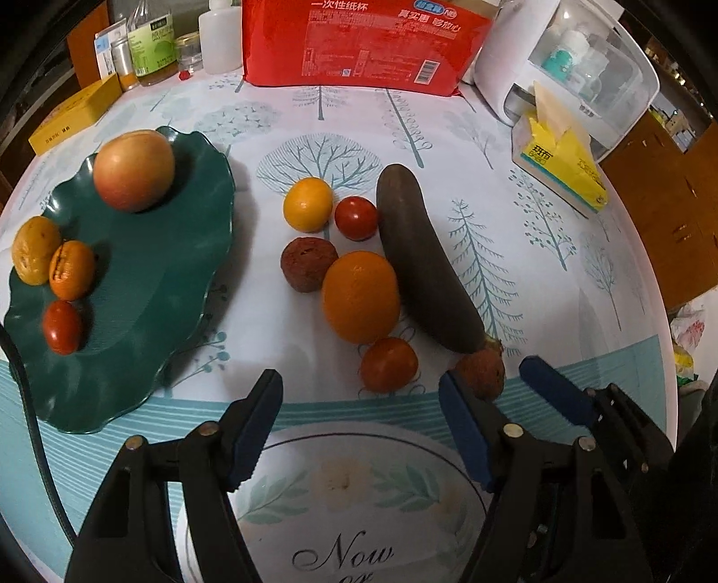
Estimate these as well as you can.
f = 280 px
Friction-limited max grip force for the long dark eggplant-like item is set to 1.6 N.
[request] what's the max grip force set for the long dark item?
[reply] 1.6 N
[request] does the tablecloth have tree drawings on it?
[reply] Yes, there are teal tree drawings printed on it.
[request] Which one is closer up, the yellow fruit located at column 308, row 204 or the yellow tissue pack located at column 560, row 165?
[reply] Depth-wise, of the yellow fruit located at column 308, row 204 and the yellow tissue pack located at column 560, row 165, the nearer is the yellow fruit.
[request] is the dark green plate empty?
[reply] No, it has items on it
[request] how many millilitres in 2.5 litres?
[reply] 2500 mL
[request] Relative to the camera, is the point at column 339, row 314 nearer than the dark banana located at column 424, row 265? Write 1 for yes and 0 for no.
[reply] 1
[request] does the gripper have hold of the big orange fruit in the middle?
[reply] No, the orange fruit is resting on the table, not in the gripper.
